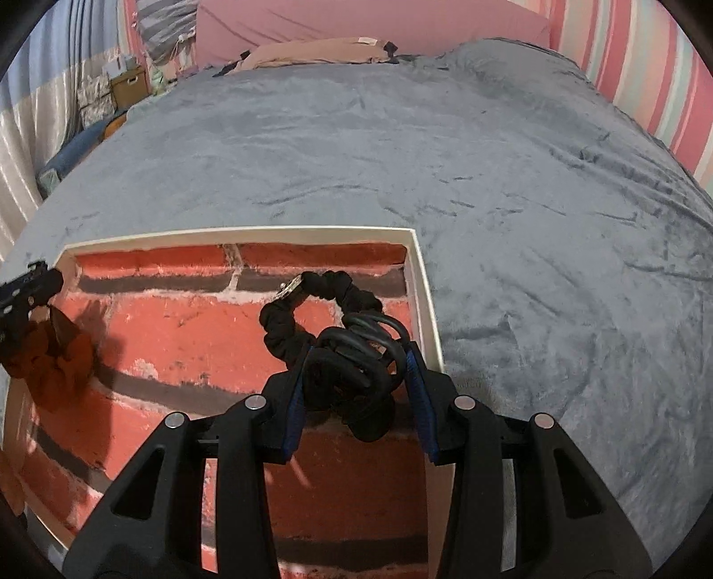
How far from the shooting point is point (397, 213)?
226mm

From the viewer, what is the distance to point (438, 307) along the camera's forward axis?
170 mm

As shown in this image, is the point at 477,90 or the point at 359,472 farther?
the point at 477,90

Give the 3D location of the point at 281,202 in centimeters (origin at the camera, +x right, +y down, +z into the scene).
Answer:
(-6.6, -7.2, 23.0)

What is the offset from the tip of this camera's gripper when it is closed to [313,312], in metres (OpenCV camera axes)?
(-0.026, -0.020, 0.032)

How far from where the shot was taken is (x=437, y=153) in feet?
1.000

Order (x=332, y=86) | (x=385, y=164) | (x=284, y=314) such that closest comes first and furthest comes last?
(x=284, y=314) < (x=385, y=164) < (x=332, y=86)

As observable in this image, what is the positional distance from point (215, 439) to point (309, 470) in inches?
2.65

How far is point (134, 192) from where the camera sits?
0.261 meters

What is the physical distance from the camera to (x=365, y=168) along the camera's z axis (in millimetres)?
269

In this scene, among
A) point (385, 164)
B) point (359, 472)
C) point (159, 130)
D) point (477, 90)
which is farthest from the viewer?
point (477, 90)

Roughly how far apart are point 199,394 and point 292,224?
5.63 inches

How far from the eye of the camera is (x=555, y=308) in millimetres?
169

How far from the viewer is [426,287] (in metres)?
0.136

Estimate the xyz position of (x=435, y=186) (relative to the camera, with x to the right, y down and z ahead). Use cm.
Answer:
(7.8, -9.7, 25.6)

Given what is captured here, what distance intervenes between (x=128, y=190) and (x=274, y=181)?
0.778ft

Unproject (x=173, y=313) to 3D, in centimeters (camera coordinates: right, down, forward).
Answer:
(-12.5, 2.0, 15.8)

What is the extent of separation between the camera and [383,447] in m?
0.117

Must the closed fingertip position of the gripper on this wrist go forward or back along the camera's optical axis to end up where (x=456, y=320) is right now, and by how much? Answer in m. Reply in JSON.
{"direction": "forward", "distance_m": 0.036}

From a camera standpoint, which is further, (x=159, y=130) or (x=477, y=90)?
(x=477, y=90)

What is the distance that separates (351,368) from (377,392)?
1.3 cm

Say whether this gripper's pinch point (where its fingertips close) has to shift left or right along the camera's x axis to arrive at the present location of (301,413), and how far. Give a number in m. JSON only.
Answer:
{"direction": "left", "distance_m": 0.020}

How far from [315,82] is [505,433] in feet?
2.432

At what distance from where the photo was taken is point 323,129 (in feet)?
1.104

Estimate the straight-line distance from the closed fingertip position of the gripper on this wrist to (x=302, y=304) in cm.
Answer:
5.4

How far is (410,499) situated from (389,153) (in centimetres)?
32.2
